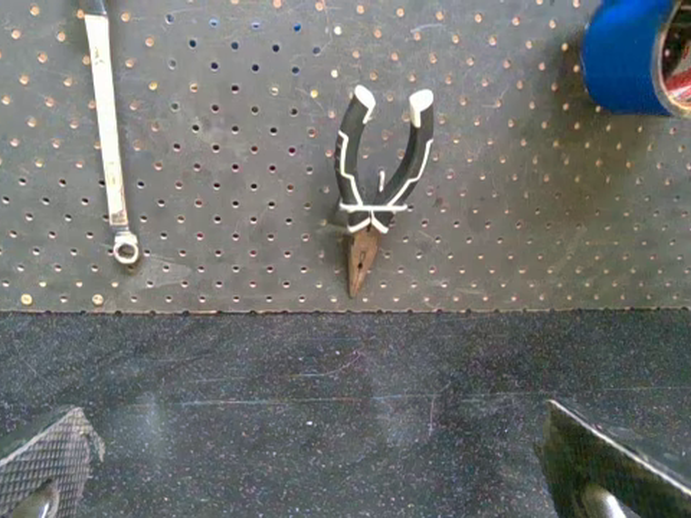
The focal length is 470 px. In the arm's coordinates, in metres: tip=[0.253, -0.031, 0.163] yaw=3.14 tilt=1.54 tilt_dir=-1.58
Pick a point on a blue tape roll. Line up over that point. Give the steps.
Blue tape roll: at (626, 71)
Going straight down, the gripper lands: below the picture
Error right in the picture ≈ 0.181 m
Error up in the picture ≈ 0.249 m
Picture right, in the arm's axes = (cos(yaw), sin(yaw)) = (cos(3.14), sin(3.14)) = (-1.000, 0.002)
Picture up, in the arm's axes = (-sin(yaw), cos(yaw)) = (-0.002, -1.000)
Move = error right × picture right + error up × picture up = 0.181 × (-1.000, 0.002) + 0.249 × (-0.002, -1.000) = (-0.181, -0.249) m
Target = tip + move = (0.253, -0.031) + (-0.181, -0.249) = (0.072, -0.280) m
Distance to move = √((-0.181)² + (-0.249)²) = 0.308 m
Lined up already (within 0.02 m)? 0.308 ≥ 0.02, so no
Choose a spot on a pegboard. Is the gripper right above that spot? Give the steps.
Pegboard: at (241, 171)
Going straight down, the gripper lands: below the picture
Error right in the picture ≈ -0.055 m
Error up in the picture ≈ 0.245 m
Picture right, in the arm's axes = (cos(yaw), sin(yaw)) = (cos(3.14), sin(3.14)) = (-1.000, 0.002)
Picture up, in the arm's axes = (-sin(yaw), cos(yaw)) = (-0.002, -1.000)
Move = error right × picture right + error up × picture up = -0.055 × (-1.000, 0.002) + 0.245 × (-0.002, -1.000) = (0.055, -0.245) m
Target = tip + move = (0.253, -0.031) + (0.055, -0.245) = (0.308, -0.276) m
Distance to move = √(0.055² + (-0.245)²) = 0.251 m
Lined up (within 0.02 m)? 0.251 ≥ 0.02, so no
